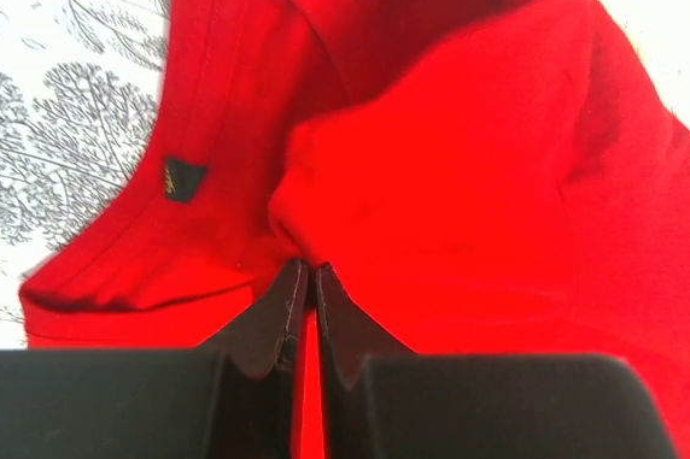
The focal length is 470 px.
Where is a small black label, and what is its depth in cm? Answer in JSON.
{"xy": [183, 177], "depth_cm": 17.5}
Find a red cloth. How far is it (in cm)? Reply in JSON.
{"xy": [411, 104], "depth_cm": 17.3}
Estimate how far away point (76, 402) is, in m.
0.03
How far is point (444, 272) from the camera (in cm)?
22.0
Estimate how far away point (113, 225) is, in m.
0.18
